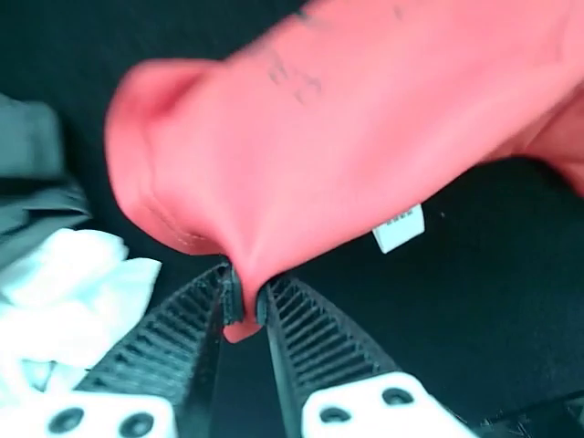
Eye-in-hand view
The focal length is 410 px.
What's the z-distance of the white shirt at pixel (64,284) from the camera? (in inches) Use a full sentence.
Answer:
From the lens, the white shirt at pixel (64,284) is about 10.2 inches away.
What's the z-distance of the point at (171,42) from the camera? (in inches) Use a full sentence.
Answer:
The distance between the lens and the point at (171,42) is 10.4 inches.
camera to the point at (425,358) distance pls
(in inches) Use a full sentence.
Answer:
The camera sees the point at (425,358) at a depth of 10.6 inches.
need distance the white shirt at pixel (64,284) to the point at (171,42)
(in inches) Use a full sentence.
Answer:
distance from the white shirt at pixel (64,284) to the point at (171,42) is roughly 6.5 inches
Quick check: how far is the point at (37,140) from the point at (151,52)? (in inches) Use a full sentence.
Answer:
The actual distance between the point at (37,140) and the point at (151,52) is close to 3.4 inches.
